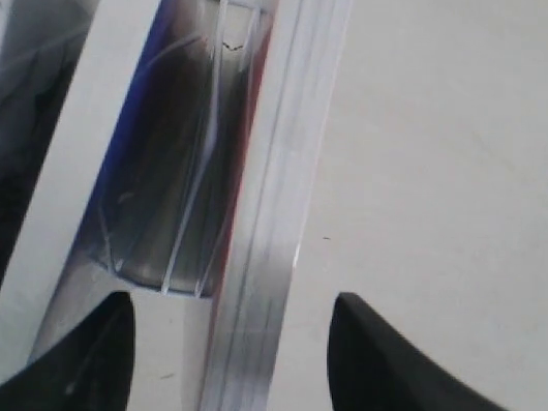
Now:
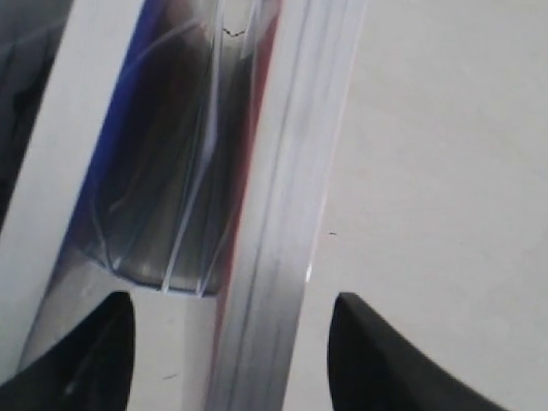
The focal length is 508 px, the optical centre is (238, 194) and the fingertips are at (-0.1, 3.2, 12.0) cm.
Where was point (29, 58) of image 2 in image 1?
[49, 64]
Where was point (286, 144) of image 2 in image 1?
[277, 148]
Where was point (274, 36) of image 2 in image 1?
[267, 41]
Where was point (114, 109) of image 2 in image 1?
[126, 110]
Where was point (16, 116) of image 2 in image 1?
[36, 115]
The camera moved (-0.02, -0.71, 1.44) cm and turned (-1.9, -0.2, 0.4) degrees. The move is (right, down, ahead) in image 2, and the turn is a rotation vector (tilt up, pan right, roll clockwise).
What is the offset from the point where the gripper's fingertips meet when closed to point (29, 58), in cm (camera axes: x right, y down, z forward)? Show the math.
In image 1: (49, 64)
Lens distortion: small
Without the rotation = (49, 64) rotated by (1.9, 0.2, -0.4) degrees = (48, 47)
Shift in x = 48 - 29 = 19 px
Pixels from centre = 48 - 238 = -190 px
Depth = (focal length * move right - pixels from centre * move ahead) / shift = (508 * (-0.02) - (-190) * 1.44) / 19 = (-10.16 - (-273.6)) / 19 = 263.44 / 19 = 13.9 cm
Right of the camera = (x - centre x) * depth / focal length = (29 - 238) * 13.9 / 508 = -5.7 cm
Down from the camera = (y - centre y) * depth / focal length = (58 - 194) * 13.9 / 508 = -3.7 cm
From the fingertips = (right, down, depth) - fingertips = (-5.7, -3.7, 13.9) - (-0.1, 3.2, 12.0) = (-5.6, -6.9, 1.9) cm
Between the fingers? no
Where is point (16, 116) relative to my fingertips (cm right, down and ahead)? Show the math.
In image 1: (36, 115)
Lens distortion: small
Without the rotation = (36, 115) rotated by (1.9, 0.2, -0.4) degrees = (36, 99)
Shift in x = 36 - 16 = 20 px
Pixels from centre = 36 - 238 = -202 px
Depth = (focal length * move right - pixels from centre * move ahead) / shift = (508 * (-0.02) - (-202) * 1.44) / 20 = (-10.16 - (-290.88)) / 20 = 280.72 / 20 = 14.0 cm
Right of the camera = (x - centre x) * depth / focal length = (16 - 238) * 14.0 / 508 = -6.1 cm
Down from the camera = (y - centre y) * depth / focal length = (116 - 194) * 14.0 / 508 = -2.1 cm
From the fingertips = (right, down, depth) - fingertips = (-6.1, -2.1, 14.0) - (-0.1, 3.2, 12.0) = (-6.0, -5.3, 2.0) cm
Between the fingers? no
